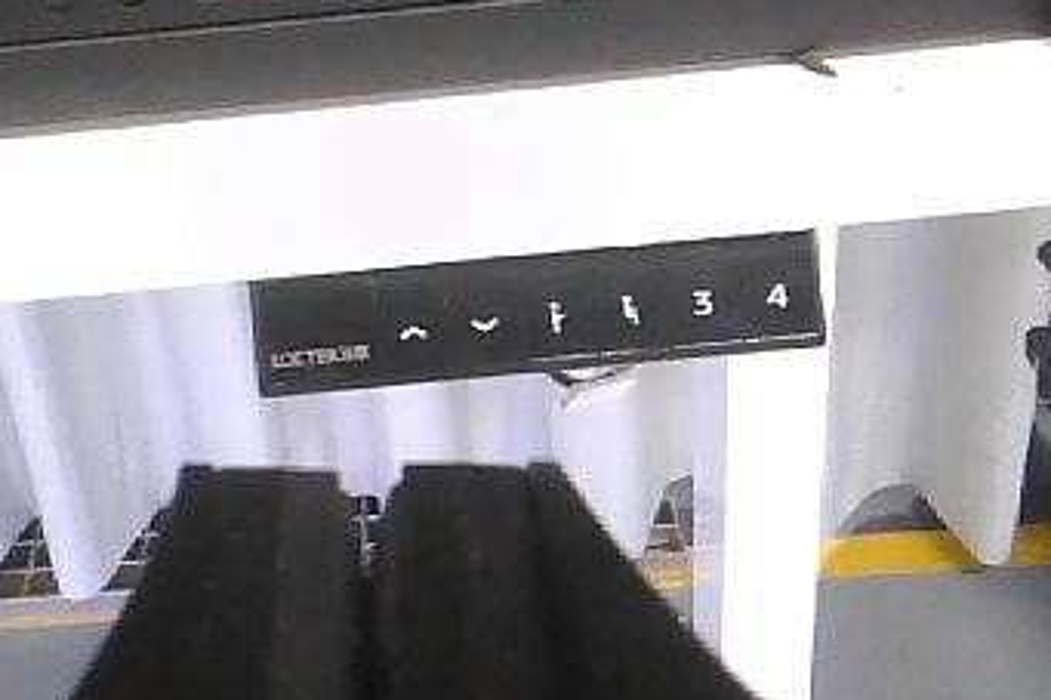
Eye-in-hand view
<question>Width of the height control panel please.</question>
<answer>2.6 cm</answer>
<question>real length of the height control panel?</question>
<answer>12.8 cm</answer>
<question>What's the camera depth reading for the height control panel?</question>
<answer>34.6 cm</answer>
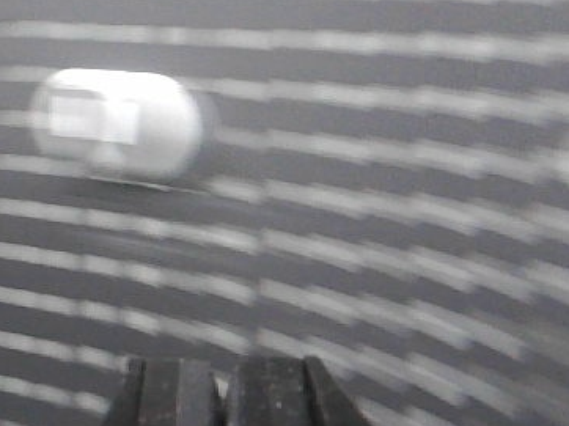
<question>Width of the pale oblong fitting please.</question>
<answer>3.6 cm</answer>
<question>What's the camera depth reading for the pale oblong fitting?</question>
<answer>23.1 cm</answer>
